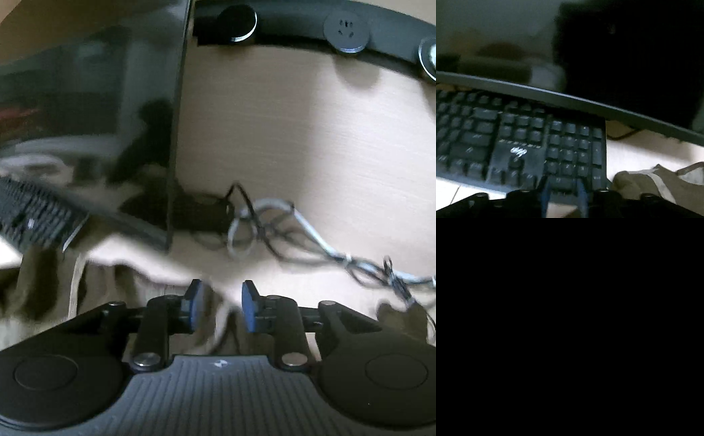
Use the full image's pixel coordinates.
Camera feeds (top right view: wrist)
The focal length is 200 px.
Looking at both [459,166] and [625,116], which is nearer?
[459,166]

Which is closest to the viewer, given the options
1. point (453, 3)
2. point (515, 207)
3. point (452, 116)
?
point (515, 207)

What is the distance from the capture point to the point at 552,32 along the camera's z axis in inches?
8.90

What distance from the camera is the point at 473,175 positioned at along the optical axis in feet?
0.715

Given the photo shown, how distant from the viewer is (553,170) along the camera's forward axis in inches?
9.50

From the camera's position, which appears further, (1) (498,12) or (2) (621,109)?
(2) (621,109)

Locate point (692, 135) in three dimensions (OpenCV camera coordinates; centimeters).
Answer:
(18.6, 3.3, 27.0)

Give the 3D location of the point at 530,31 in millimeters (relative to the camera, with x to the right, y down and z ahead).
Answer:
(-45, -92, 227)

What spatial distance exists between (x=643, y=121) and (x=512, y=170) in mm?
184

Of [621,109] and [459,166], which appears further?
[621,109]

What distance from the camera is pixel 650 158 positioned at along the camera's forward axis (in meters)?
0.352

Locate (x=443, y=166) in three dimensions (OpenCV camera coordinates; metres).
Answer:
(-0.156, 0.064, 0.210)

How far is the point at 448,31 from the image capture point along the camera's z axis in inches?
8.98

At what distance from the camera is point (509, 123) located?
0.882 feet

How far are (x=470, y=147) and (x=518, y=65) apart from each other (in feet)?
0.397

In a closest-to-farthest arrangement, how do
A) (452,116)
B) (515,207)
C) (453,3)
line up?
(515,207), (453,3), (452,116)

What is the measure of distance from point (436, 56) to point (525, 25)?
0.143 metres

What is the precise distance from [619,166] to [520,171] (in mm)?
166

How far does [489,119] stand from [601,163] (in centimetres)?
16.1

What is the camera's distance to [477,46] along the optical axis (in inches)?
9.39

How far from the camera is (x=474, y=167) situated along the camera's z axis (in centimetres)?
22.2

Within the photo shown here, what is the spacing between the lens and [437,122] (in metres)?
0.248

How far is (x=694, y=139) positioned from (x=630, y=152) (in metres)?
0.122
